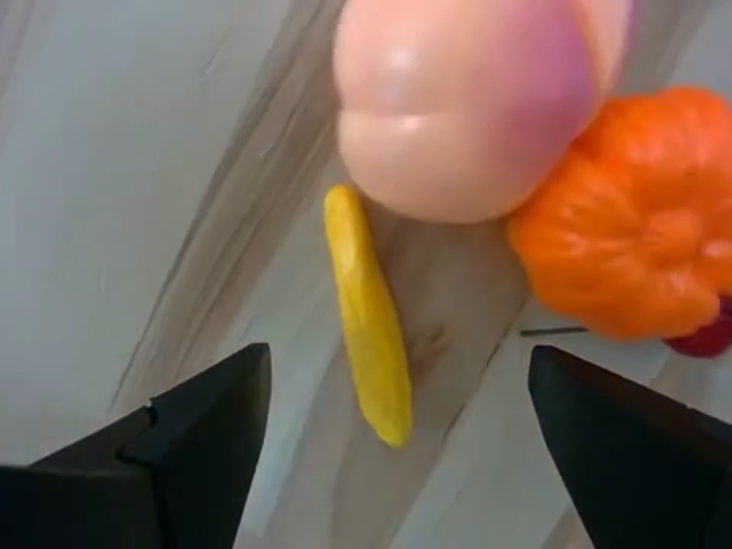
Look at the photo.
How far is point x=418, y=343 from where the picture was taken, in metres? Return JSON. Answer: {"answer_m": 0.129}
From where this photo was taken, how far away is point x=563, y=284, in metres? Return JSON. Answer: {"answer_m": 0.097}
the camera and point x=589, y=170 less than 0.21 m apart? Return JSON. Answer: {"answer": true}
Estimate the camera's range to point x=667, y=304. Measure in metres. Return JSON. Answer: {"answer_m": 0.095}
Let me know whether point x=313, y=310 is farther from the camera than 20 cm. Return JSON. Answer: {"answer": false}
